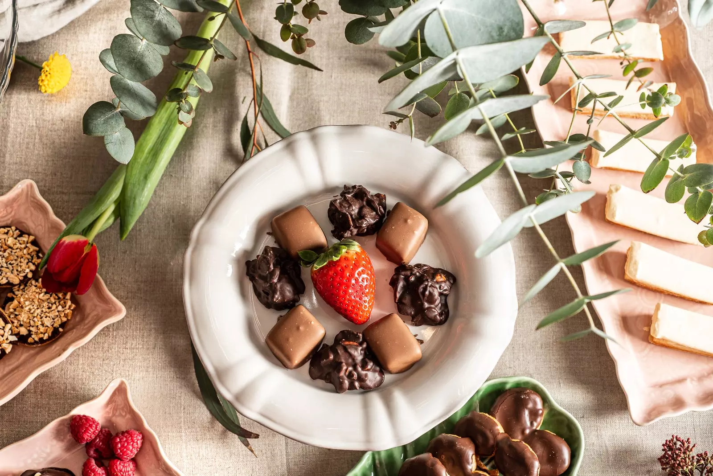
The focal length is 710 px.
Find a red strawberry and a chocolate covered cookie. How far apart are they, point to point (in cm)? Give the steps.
Red strawberry: pixel (344, 279), depth: about 45.0 cm
Chocolate covered cookie: pixel (346, 363), depth: about 45.8 cm
Gap in the image plane: about 5.5 cm
Depth gap = 45.8 - 45.0 = 0.8 cm
Distance = sqrt(gap in the image plane^2 + depth gap^2) = sqrt(5.5^2 + 0.8^2) = 5.6 cm
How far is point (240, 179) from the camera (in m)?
0.468
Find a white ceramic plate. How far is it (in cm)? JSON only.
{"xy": [249, 322], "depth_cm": 48.1}
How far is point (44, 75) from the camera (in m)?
0.495
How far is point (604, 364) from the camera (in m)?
0.518
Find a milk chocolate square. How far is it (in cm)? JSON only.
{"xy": [402, 234], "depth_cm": 46.4}
